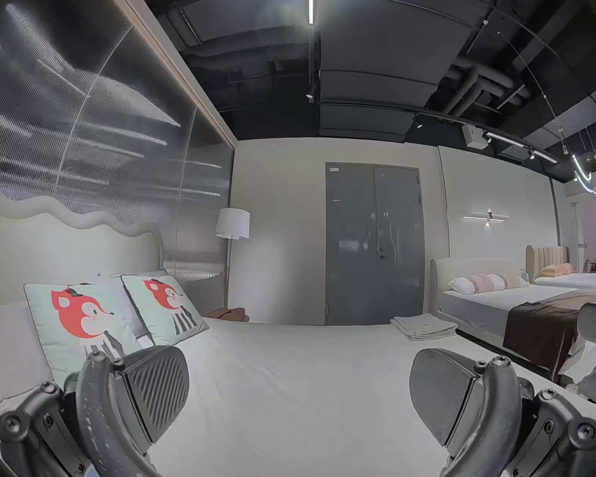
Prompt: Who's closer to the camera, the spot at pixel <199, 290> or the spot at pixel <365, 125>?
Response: The spot at pixel <199, 290>

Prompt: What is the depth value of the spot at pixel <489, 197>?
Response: 278 centimetres

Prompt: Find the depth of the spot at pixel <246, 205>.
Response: 307 centimetres

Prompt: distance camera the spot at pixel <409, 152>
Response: 300 centimetres

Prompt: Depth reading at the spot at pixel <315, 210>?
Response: 299 centimetres

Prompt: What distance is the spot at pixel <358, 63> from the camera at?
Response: 165 centimetres

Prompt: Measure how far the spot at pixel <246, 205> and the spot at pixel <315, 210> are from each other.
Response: 98 centimetres

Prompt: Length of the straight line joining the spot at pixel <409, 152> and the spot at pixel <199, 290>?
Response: 348 centimetres

